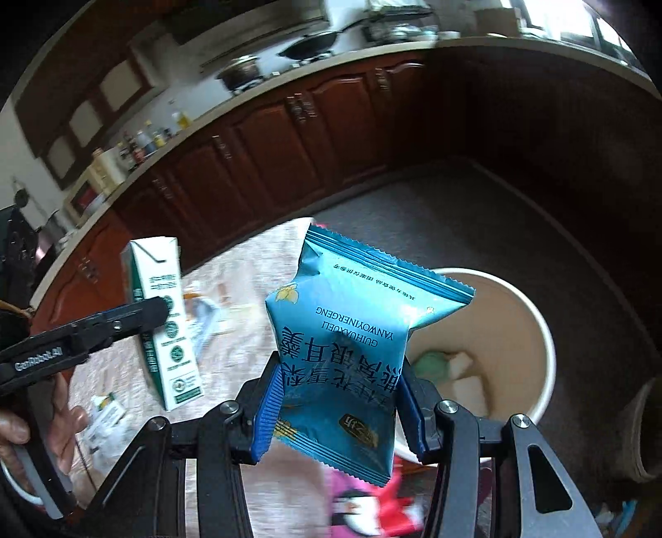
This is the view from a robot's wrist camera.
Q1. What's the depth of pixel (x=329, y=123) in this frame, in cm?
A1. 105.8 cm.

Q2. Identify whichever of the bin at (x=534, y=327) and pixel (x=242, y=149) lies farther from the camera.
A2. Pixel (x=242, y=149).

Q3. Which has the lower depth value, pixel (x=224, y=247) or pixel (x=436, y=281)?
A3. Pixel (x=436, y=281).

